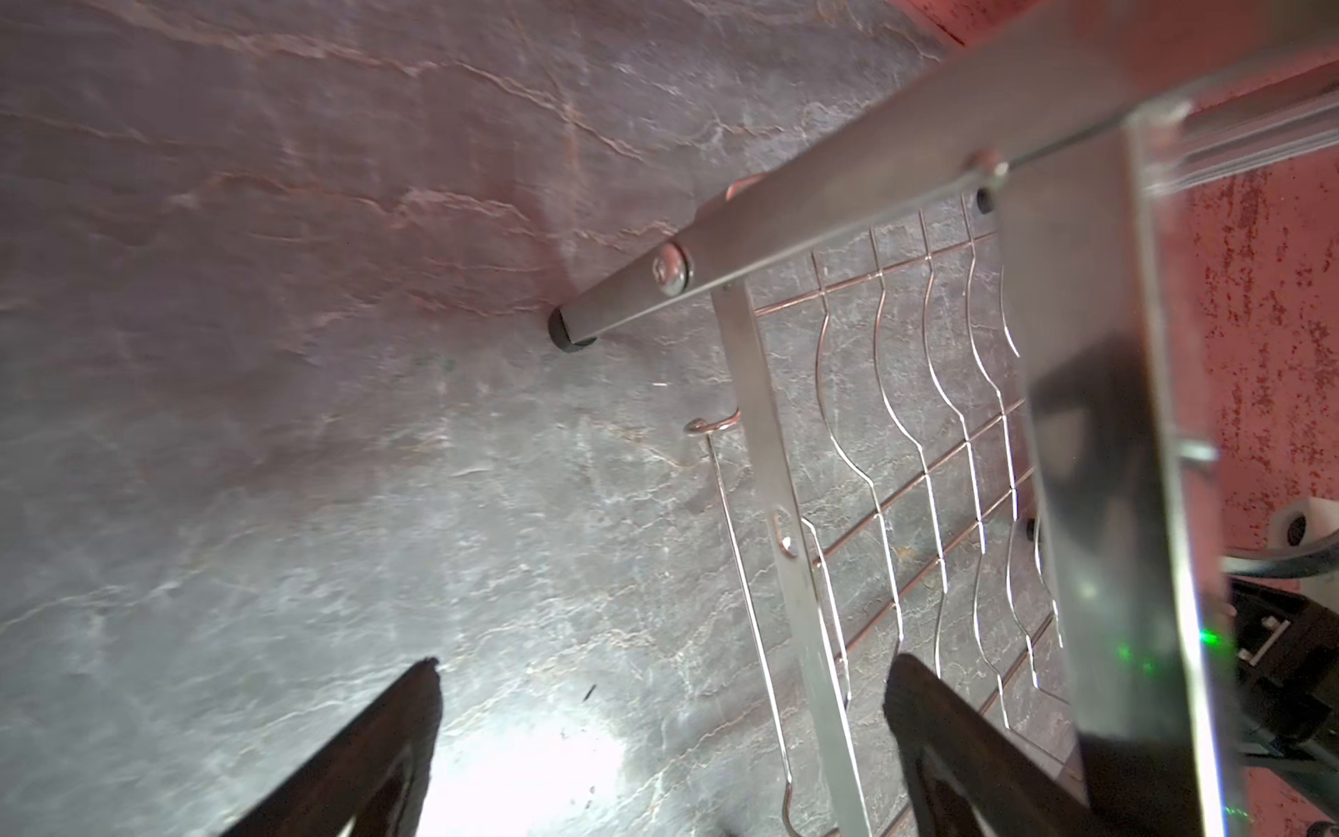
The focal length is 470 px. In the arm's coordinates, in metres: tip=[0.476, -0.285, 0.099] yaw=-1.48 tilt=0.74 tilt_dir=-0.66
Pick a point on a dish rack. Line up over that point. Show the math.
Dish rack: pixel (1067, 146)
Going straight down, the gripper lands at: (541, 578)
Offset right in the image ≈ 0.011 m
Offset up in the image ≈ 0.075 m
Image right, in the arm's axes = (cos(yaw), sin(yaw)) = (cos(-1.48), sin(-1.48)) = (0.091, -0.996)
Image up, in the arm's axes = (-sin(yaw), cos(yaw)) = (0.996, 0.091)
Move = offset right · image right + offset up · image up = 0.011 · (0.091, -0.996) + 0.075 · (0.996, 0.091) = (0.076, -0.004) m
Goal = tip + move = (0.476, -0.285) + (0.076, -0.004) = (0.552, -0.289) m
Length of the move = √(0.076² + (-0.004)²) = 0.076 m
Lined up to begin with (within 0.02 m)? 0.076 ≥ 0.02, so no
